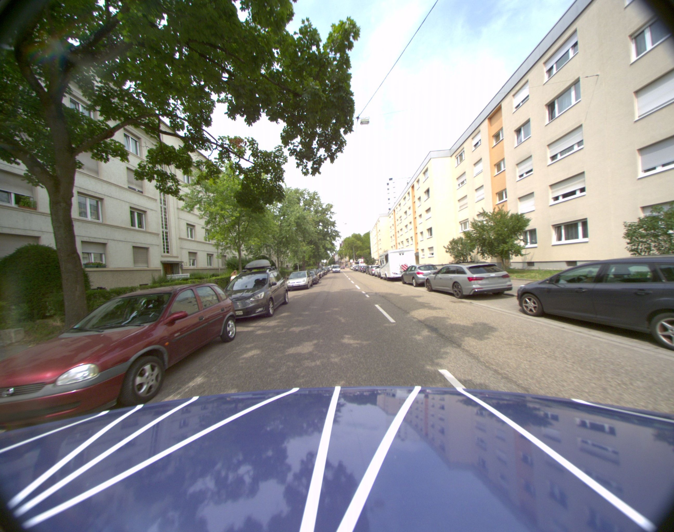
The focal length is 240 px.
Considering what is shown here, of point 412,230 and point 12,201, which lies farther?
point 412,230

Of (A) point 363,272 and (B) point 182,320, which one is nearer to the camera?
(B) point 182,320

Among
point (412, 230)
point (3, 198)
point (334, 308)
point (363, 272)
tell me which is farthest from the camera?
point (363, 272)

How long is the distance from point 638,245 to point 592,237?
5.25m

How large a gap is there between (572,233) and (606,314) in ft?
50.5

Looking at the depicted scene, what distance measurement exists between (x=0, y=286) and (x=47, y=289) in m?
1.00

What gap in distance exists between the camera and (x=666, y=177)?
10.3 m

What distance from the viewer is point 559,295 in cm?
535

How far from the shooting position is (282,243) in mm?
30153

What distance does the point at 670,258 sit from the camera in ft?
28.6

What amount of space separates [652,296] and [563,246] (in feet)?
50.1

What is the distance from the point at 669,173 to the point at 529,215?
8.16m

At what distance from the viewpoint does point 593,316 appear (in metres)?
4.69

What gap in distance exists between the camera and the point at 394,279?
2271 cm

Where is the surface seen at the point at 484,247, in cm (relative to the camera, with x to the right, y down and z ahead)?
(1082, -156, 1753)

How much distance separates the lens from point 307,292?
1624cm

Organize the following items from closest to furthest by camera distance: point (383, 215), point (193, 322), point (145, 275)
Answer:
1. point (193, 322)
2. point (145, 275)
3. point (383, 215)

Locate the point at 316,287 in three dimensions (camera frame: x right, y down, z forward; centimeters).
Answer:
(-184, 158, 2021)

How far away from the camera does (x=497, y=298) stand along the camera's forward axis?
9.76 m

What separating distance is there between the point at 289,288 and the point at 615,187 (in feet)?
64.4

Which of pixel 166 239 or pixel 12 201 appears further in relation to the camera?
pixel 166 239

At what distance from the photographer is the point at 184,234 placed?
24218 millimetres

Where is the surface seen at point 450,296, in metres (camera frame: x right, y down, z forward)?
(5.45, 1.36, 11.53)
